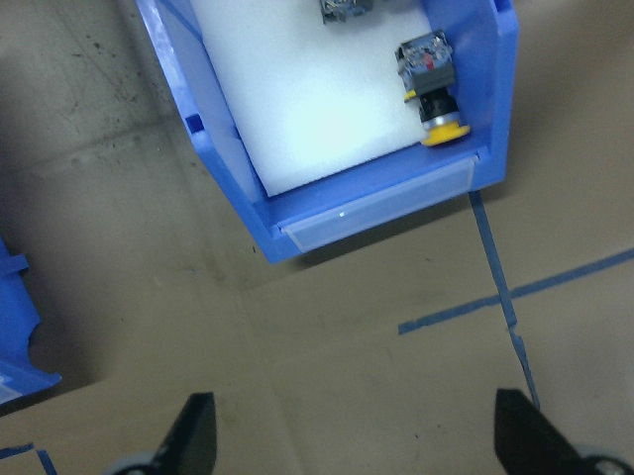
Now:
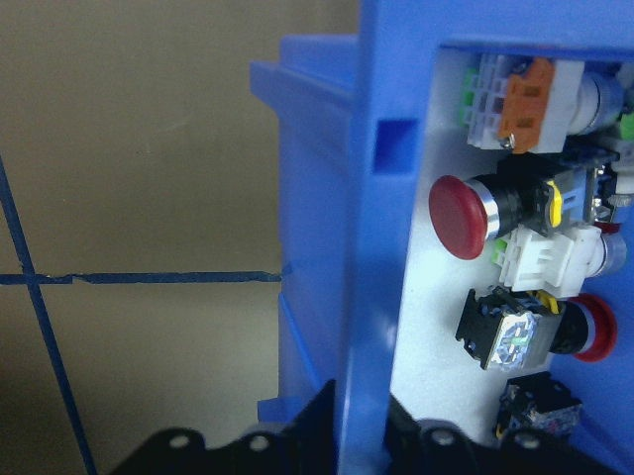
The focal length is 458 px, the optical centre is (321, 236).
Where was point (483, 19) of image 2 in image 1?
out of view
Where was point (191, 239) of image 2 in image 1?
out of view
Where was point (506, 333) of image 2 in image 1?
out of view
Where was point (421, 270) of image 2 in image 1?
out of view
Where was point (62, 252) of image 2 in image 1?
out of view
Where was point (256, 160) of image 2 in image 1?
out of view
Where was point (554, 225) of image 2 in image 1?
out of view
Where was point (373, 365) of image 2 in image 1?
moved
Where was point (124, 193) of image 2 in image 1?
out of view
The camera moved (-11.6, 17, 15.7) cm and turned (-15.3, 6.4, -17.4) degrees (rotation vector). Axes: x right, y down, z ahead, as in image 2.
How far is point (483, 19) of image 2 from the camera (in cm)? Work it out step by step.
Match in image 1: out of view, so can't triangulate
Depth ≈ 8.0 cm
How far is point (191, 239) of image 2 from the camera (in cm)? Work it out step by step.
Match in image 1: out of view, so can't triangulate
Depth ≈ 36.9 cm
